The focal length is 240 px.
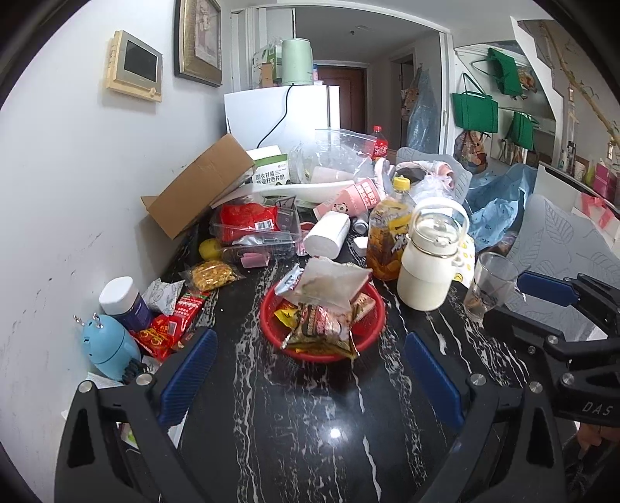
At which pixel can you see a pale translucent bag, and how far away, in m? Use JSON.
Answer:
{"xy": [329, 284], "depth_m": 0.273}

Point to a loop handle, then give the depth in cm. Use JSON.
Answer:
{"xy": [465, 222], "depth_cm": 30.2}

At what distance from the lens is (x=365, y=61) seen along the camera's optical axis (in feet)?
8.348

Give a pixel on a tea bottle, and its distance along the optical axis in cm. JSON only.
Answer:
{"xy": [388, 236], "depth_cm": 39.9}

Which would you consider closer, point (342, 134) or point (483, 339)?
point (483, 339)

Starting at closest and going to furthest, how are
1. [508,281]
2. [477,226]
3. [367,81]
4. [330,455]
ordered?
1. [330,455]
2. [508,281]
3. [477,226]
4. [367,81]

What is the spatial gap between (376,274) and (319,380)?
24.3 centimetres

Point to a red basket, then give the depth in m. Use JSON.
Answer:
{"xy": [372, 333], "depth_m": 0.290}

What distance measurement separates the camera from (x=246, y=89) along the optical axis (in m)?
1.256

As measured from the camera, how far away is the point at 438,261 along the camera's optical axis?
0.321 metres

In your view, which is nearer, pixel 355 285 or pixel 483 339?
pixel 355 285

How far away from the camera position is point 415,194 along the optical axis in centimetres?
60.5

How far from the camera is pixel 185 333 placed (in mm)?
350

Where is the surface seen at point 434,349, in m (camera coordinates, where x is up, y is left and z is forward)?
(-0.037, -0.054, 0.086)

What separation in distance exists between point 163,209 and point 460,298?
619mm

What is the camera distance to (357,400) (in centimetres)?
26.7

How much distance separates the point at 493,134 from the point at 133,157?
2615 millimetres

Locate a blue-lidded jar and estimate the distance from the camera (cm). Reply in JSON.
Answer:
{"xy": [124, 302], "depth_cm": 29.3}

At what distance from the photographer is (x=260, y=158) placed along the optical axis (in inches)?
26.46

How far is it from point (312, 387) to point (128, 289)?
32.2 centimetres

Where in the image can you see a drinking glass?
(488,286)

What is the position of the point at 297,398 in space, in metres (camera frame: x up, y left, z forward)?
(-0.178, 0.014, 0.274)

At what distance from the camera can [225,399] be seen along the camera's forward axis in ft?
0.882
